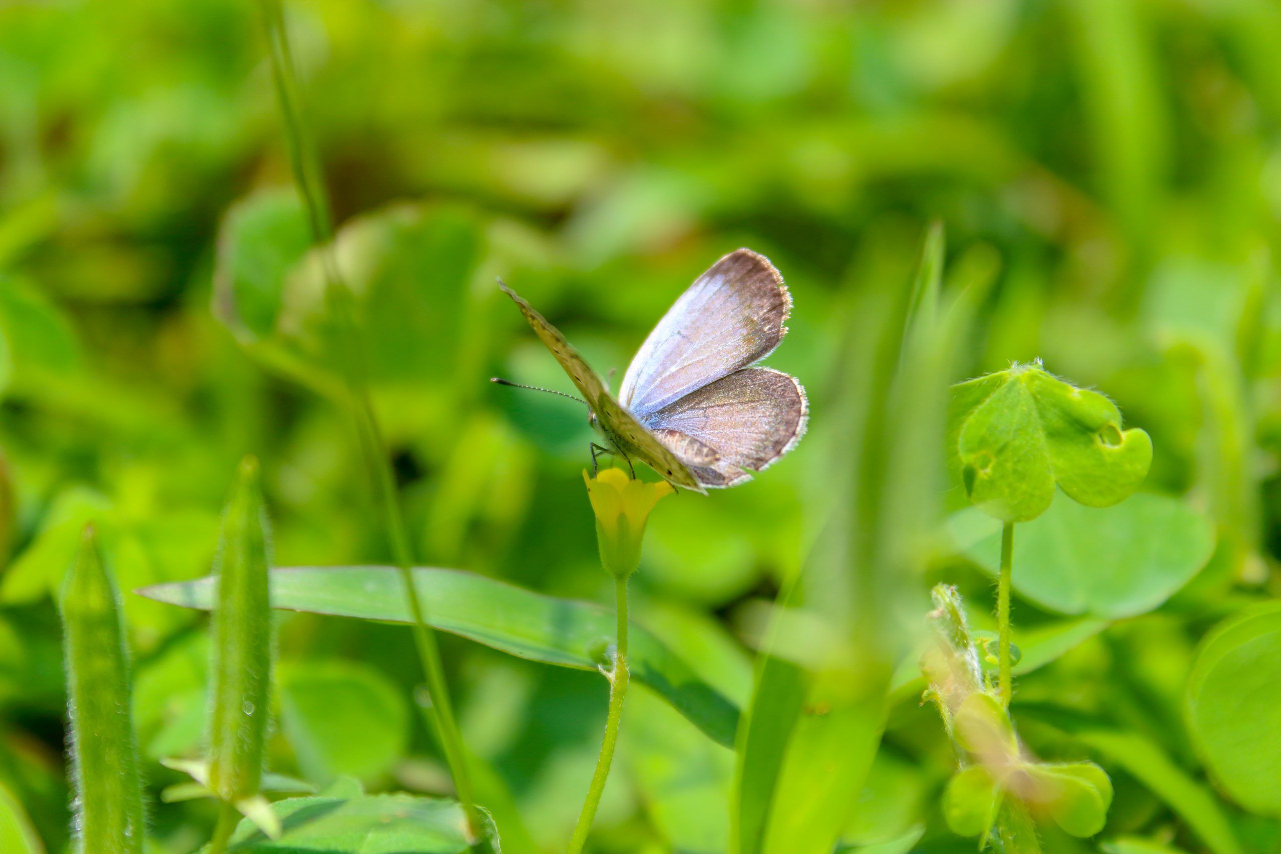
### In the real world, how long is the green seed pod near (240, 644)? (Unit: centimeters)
about 1.5 cm

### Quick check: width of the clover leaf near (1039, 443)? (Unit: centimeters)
about 1.0 cm

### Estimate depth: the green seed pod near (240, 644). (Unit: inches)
about 2.6 in

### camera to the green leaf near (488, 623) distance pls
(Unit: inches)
about 3.0 in

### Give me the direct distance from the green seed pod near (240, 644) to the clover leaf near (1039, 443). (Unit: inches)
about 1.6 in

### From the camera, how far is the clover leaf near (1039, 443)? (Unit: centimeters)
about 7.5 cm

